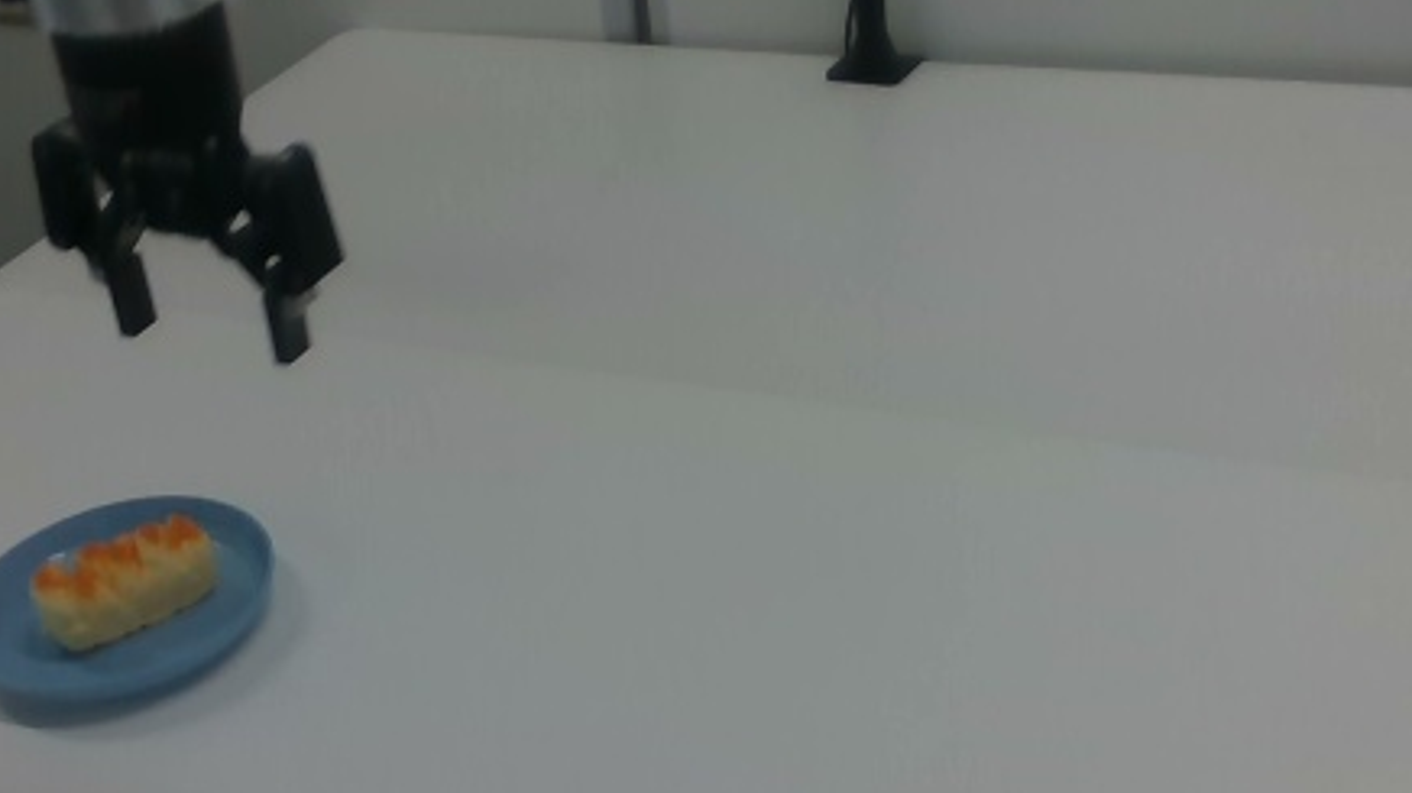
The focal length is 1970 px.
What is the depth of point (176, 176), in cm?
88.2
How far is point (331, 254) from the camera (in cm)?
89.1
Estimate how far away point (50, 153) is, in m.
0.909
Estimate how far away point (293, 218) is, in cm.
86.5
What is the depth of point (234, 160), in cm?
87.4
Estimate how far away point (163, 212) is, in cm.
89.9
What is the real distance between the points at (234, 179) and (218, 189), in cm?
1.0
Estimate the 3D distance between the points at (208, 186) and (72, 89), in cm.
7.1
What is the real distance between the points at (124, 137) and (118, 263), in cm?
10.5
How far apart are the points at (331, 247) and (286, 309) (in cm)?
3.7
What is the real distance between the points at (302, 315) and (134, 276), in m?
0.100
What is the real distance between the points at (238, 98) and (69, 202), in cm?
11.0
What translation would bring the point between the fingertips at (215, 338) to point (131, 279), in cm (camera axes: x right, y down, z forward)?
-4.2, -2.8, 0.5
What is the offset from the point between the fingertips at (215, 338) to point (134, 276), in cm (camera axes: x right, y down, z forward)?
-4.0, -3.0, 0.6
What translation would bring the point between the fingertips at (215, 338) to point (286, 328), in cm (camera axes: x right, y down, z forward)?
4.0, -0.2, -3.6
